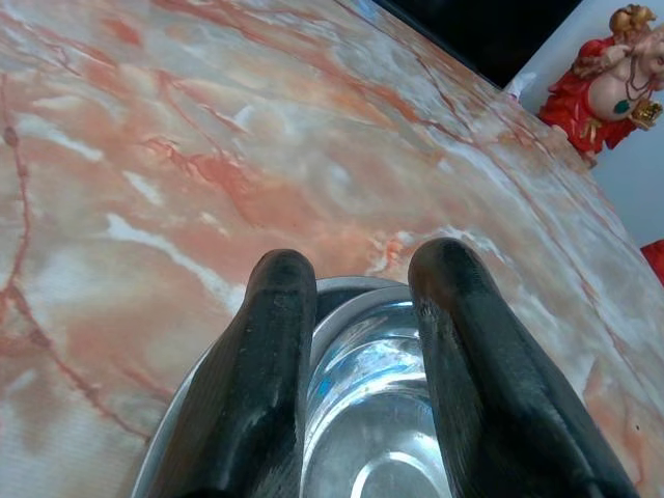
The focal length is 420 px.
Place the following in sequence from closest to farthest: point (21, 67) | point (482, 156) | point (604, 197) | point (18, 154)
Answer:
point (18, 154) → point (21, 67) → point (482, 156) → point (604, 197)

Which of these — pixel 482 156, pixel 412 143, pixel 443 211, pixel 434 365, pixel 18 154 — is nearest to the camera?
pixel 434 365

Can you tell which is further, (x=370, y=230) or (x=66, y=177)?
(x=370, y=230)

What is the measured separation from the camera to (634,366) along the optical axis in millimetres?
344

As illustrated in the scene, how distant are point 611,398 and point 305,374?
0.315 meters

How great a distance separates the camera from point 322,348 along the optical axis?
0.140 m

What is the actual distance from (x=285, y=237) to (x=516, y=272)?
20.9 cm

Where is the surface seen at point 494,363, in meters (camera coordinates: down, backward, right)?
(0.017, -0.063, 0.024)

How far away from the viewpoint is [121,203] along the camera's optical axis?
0.190 metres

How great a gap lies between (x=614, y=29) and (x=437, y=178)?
3.808 ft

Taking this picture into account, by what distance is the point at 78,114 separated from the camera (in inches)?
8.28

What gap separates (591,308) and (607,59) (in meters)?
1.075

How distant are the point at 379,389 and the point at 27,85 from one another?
0.218 meters

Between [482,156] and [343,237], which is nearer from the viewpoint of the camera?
[343,237]

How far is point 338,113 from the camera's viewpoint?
36.0cm

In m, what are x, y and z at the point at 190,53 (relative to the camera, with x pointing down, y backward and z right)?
(-0.138, -0.299, -0.103)

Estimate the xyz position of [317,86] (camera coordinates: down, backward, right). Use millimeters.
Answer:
(-142, -373, -16)

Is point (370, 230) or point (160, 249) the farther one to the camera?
point (370, 230)

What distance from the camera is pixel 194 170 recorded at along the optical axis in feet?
0.744

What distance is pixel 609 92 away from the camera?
119.1 cm

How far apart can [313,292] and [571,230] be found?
476 mm

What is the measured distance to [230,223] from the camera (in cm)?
21.6

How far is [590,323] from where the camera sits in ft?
1.165
